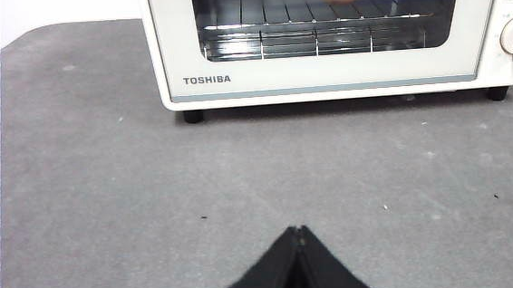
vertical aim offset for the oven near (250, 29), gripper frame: up by 49 mm
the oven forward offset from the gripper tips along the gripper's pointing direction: 265 mm
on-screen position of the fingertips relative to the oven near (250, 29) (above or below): below
